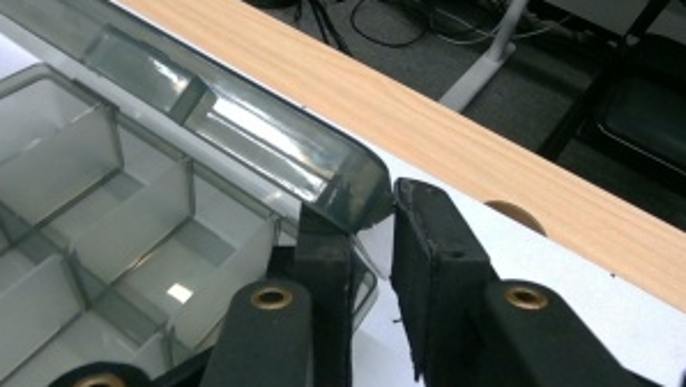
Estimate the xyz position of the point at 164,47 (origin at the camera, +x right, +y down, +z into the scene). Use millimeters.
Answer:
(-32, -27, 90)

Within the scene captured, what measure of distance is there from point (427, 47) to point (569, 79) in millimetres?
484

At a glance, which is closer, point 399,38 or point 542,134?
point 542,134

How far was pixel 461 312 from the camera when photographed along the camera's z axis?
0.255ft

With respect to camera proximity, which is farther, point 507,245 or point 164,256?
point 507,245

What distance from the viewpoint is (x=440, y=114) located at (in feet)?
1.24

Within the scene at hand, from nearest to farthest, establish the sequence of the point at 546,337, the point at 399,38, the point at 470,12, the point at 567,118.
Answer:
the point at 546,337 < the point at 567,118 < the point at 399,38 < the point at 470,12

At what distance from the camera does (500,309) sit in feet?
0.22

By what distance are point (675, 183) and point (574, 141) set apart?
68.0 centimetres

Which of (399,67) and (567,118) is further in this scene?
(399,67)

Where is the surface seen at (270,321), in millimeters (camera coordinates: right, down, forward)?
(-9, 17, 65)

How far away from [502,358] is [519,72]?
170.6 centimetres

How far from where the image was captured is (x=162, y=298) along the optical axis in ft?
0.71

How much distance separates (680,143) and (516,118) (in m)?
0.70

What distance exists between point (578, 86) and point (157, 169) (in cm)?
167.2

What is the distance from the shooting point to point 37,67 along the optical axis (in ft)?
0.78

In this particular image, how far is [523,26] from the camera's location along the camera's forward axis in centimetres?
171.1

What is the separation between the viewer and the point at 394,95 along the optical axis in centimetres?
38.0

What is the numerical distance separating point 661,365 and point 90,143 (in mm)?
288

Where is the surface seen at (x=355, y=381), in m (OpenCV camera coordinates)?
(0.005, 0.078, 0.210)

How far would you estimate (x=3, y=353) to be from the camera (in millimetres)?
174

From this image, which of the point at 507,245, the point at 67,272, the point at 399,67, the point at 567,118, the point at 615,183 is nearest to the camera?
the point at 67,272

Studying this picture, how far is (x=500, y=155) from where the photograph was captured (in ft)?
1.18
